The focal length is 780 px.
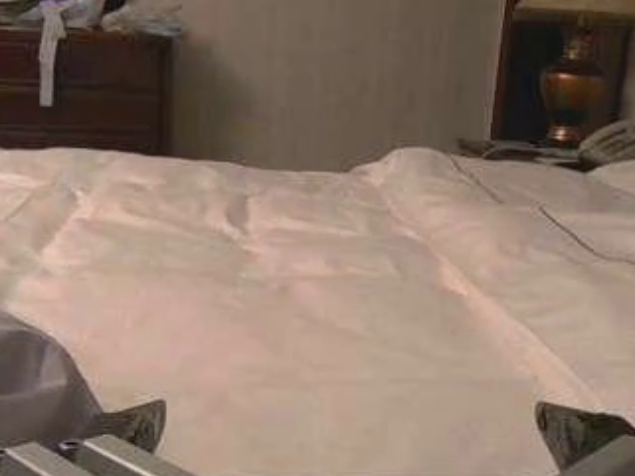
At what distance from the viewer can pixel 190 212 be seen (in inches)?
51.60

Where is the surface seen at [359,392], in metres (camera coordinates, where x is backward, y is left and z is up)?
(-0.671, -0.036, -0.134)

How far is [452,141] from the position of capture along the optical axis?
3.98 m

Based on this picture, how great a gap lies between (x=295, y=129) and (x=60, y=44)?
1216 mm

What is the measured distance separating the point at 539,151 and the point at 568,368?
6.239 ft

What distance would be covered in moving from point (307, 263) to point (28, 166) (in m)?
0.84

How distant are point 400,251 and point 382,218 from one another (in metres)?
0.25

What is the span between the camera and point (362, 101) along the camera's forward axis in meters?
3.87

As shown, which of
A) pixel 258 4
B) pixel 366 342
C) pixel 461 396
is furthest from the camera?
pixel 258 4

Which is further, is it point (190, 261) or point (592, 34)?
point (592, 34)

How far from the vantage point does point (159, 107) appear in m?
3.23

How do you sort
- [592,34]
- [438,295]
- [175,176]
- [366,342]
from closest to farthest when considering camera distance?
[366,342], [438,295], [175,176], [592,34]

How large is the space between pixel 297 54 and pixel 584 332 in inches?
126.24

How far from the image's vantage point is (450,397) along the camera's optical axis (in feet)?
2.17

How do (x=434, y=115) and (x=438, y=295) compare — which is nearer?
(x=438, y=295)

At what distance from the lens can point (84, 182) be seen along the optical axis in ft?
4.90

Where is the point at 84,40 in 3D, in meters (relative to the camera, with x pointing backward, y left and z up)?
(-3.119, 0.944, 0.800)

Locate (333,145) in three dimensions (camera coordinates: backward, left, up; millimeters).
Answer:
(-3906, -79, 468)

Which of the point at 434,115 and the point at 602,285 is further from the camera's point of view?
the point at 434,115

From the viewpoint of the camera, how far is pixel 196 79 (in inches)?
146.82

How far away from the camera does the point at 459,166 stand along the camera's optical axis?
1.63m

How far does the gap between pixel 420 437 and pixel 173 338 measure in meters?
0.29

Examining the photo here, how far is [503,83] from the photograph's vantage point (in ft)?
12.46
